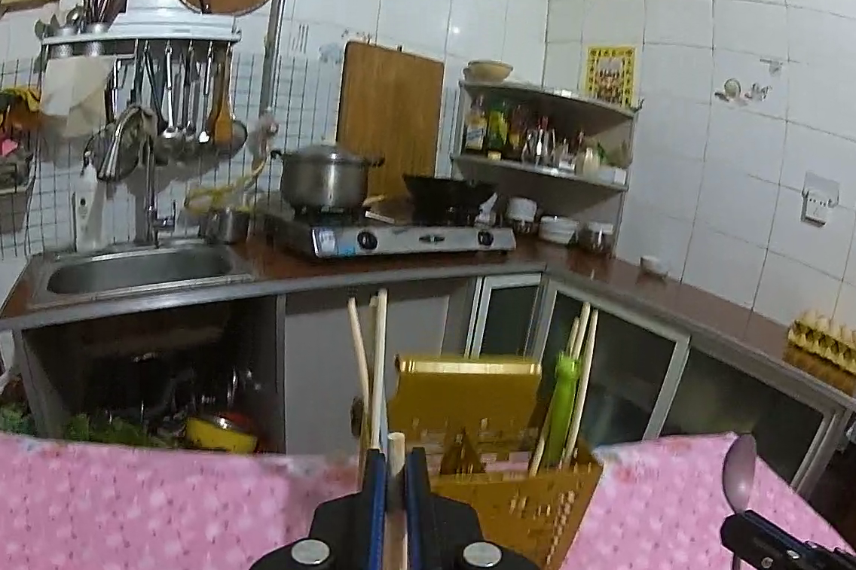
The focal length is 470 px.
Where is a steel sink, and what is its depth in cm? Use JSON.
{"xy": [139, 273], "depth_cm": 102.8}
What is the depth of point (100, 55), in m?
0.886
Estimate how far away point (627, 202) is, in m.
1.721
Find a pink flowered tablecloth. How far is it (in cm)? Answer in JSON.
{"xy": [56, 548], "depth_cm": 28.1}
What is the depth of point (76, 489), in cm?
34.8
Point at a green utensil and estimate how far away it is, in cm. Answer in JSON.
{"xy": [563, 397], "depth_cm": 31.4}
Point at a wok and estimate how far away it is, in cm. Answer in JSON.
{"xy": [448, 190], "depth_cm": 136.0}
